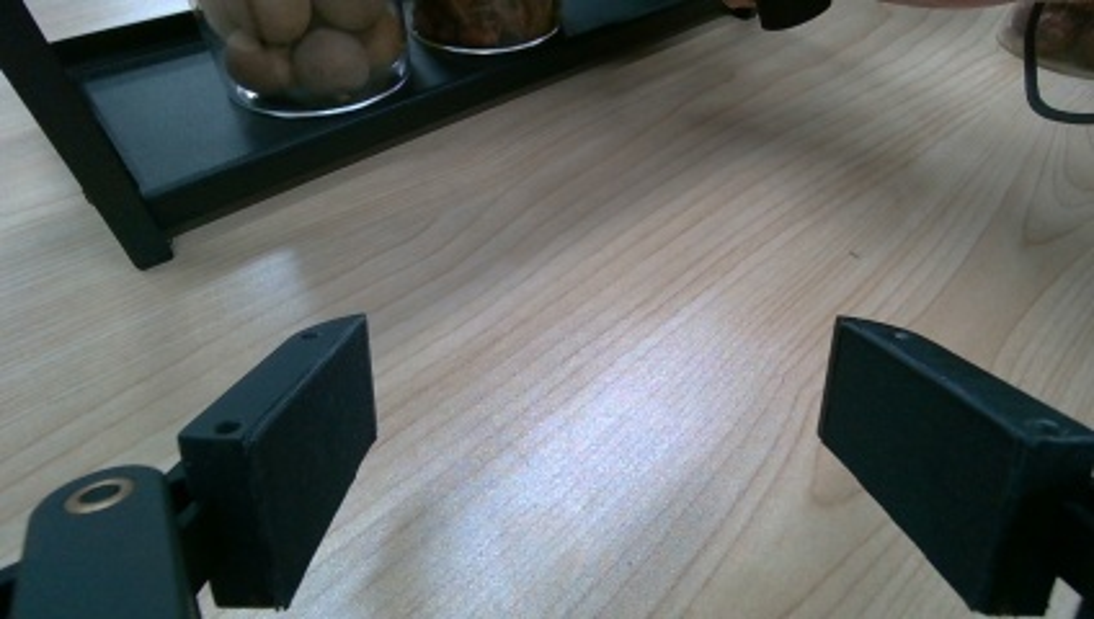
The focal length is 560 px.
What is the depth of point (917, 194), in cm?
23.6
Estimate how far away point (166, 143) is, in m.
0.229
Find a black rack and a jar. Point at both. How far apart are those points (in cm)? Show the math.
Black rack: pixel (176, 158), depth ≈ 22.1 cm
Jar: pixel (308, 55), depth ≈ 22.0 cm
Gap across the image ≈ 6.7 cm
Depth gap = 22.1 − 22.0 = 0.1 cm
Distance = √(gap across the image² + depth gap²) = √(6.7² + 0.1²) = 6.7 cm
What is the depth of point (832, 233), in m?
0.216
